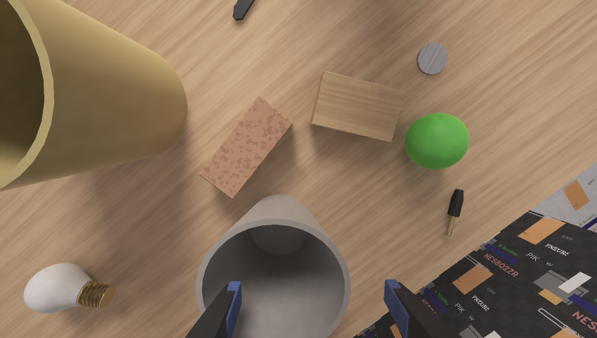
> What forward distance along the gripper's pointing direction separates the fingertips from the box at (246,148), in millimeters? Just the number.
46
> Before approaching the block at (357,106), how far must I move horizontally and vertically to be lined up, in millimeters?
33 right and 99 up
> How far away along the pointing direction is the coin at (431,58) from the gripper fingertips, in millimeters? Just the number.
75
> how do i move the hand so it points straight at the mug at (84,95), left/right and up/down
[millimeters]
87 left and 97 up
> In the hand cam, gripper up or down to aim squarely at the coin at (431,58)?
up
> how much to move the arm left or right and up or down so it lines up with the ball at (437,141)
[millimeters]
82 right and 76 up
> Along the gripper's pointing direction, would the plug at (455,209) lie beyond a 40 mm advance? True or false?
True
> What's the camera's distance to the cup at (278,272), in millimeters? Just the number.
181
